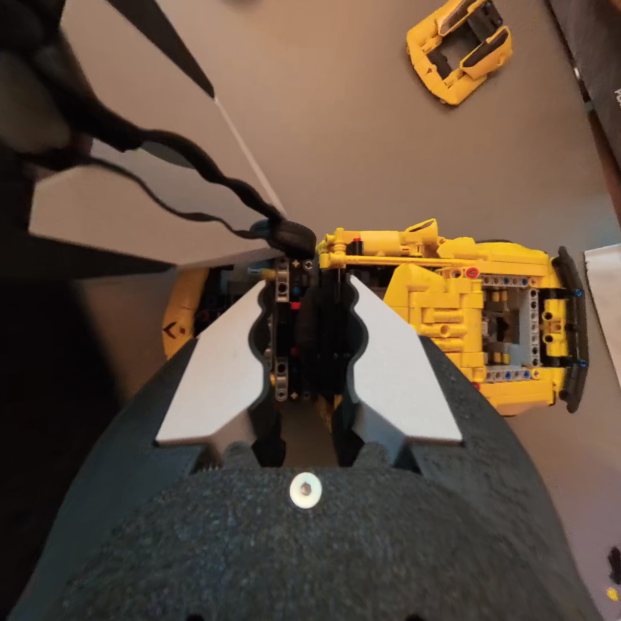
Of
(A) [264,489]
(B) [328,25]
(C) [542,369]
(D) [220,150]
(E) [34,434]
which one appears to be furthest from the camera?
(B) [328,25]

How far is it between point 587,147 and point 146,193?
0.42 meters

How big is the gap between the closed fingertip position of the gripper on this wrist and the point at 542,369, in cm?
17.5

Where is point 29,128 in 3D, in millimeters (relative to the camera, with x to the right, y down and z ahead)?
(-81, -53, 75)

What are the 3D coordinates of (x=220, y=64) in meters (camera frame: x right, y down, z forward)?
(-0.062, -0.170, 0.181)

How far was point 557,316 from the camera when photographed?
184 mm

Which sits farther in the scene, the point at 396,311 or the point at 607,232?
the point at 607,232

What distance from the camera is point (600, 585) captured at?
259 millimetres

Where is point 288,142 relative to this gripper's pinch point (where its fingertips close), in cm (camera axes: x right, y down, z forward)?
(-1.6, -10.8, 4.0)

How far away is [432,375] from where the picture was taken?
7.9 cm

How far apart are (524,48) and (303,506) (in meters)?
0.42

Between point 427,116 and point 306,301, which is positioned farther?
point 427,116

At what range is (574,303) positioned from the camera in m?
0.18

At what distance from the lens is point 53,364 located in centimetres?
13.5

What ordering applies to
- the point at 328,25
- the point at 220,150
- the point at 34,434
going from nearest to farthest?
the point at 220,150 → the point at 34,434 → the point at 328,25

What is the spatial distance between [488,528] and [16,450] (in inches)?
7.75

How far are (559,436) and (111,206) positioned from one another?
38.3 centimetres

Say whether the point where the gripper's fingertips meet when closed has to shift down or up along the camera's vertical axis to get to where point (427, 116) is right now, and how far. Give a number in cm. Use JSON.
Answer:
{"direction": "up", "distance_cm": 15.3}

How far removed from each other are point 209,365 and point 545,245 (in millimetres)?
328

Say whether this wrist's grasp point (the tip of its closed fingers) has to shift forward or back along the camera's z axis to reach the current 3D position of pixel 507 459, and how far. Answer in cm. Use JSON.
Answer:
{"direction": "back", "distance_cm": 9.4}

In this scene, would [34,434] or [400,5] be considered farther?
[400,5]

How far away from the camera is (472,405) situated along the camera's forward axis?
0.07 m

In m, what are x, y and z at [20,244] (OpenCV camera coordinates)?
(-0.080, -0.018, 0.072)

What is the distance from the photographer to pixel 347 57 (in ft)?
0.68

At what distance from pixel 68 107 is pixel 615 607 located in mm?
559

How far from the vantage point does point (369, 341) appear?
0.302 ft

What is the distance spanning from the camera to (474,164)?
0.781ft
